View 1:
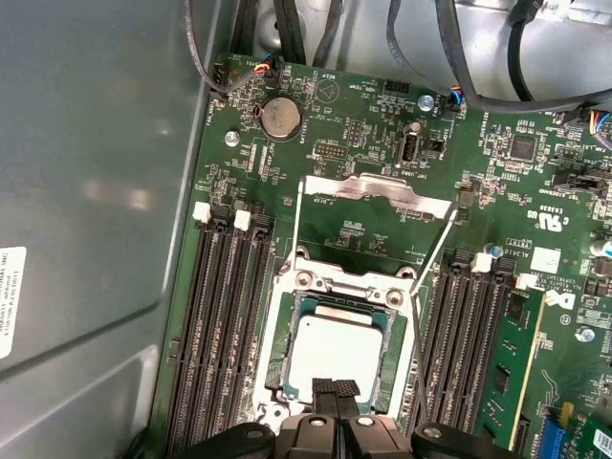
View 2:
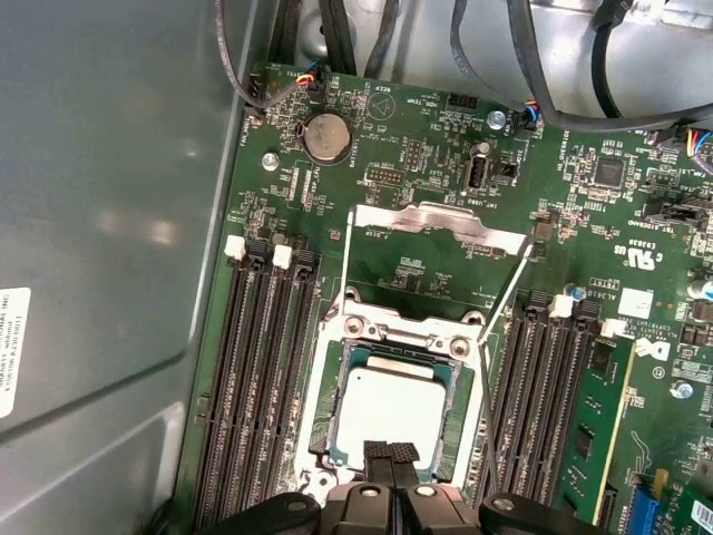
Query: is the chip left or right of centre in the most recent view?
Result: right
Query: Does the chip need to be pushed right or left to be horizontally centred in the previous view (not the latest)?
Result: left
